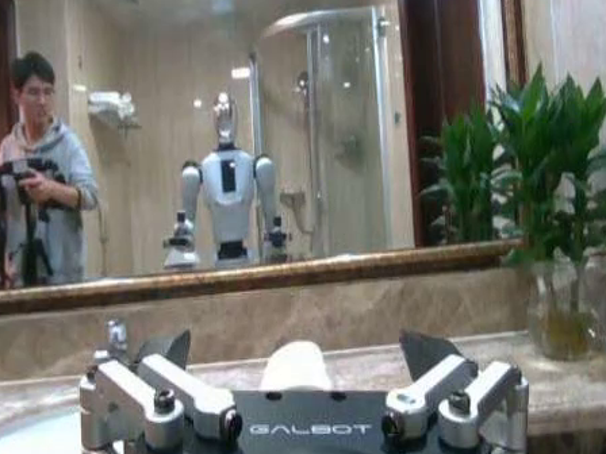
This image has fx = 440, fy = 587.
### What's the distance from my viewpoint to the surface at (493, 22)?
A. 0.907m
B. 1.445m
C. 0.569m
A.

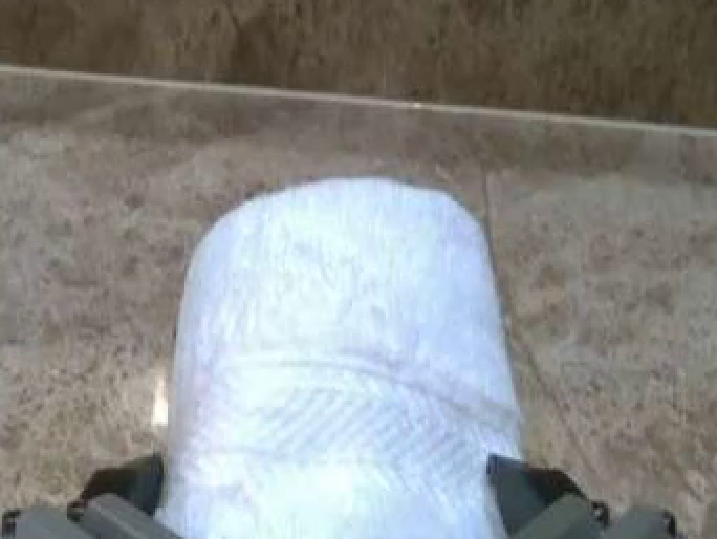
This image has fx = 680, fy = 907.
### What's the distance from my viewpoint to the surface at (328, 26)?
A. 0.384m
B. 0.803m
A.

